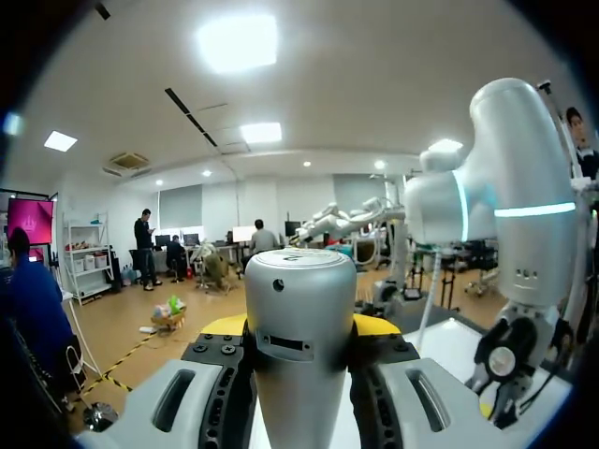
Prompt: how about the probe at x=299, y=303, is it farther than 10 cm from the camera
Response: No.

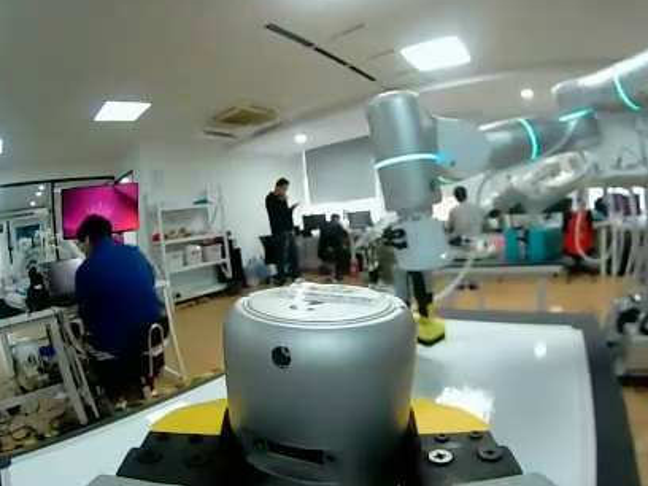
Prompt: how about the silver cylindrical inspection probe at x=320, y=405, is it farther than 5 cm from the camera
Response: Yes.

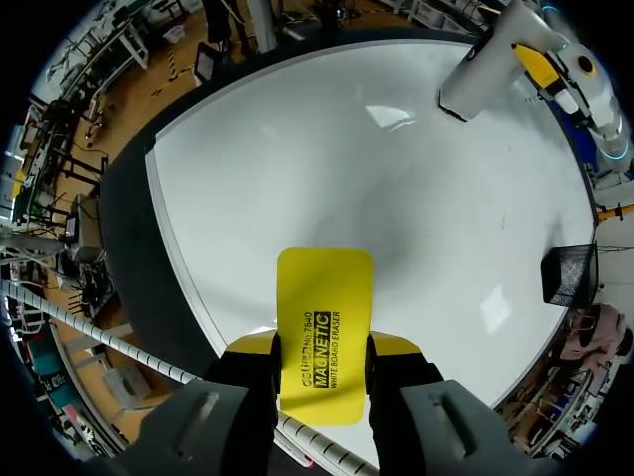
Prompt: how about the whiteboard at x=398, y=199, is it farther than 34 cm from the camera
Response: No.

